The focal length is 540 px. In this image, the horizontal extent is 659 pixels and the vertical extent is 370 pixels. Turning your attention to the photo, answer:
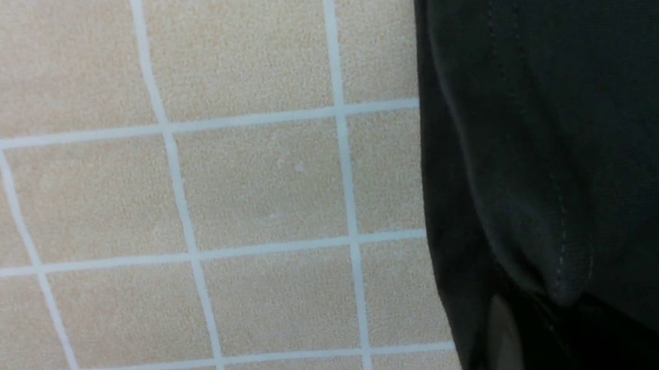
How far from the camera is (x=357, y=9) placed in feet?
0.457

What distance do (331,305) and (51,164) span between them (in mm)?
93

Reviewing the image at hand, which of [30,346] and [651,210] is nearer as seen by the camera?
[651,210]

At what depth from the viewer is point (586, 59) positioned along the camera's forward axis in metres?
0.135

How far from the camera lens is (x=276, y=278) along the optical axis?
16.7cm

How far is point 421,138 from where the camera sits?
14.9cm

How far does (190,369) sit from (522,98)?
13.4 centimetres

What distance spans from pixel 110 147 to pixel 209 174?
2.8 centimetres

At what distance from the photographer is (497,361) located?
3.94 inches

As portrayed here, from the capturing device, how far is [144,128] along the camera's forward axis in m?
0.151

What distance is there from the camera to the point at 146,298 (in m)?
0.171

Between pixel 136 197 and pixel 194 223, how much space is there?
18mm

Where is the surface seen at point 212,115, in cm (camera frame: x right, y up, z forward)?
(-3.2, 1.9, 15.0)

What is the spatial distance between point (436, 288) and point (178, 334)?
0.277ft

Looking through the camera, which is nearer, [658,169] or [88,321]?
[658,169]

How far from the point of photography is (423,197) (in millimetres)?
154

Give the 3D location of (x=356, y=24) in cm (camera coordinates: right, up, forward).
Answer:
(0.7, 4.1, 14.0)

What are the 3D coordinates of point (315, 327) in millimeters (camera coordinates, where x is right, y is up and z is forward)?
(-5, -46, 173)

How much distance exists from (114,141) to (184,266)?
4.3cm

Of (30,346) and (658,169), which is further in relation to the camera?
(30,346)

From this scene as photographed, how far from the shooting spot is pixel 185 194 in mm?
158
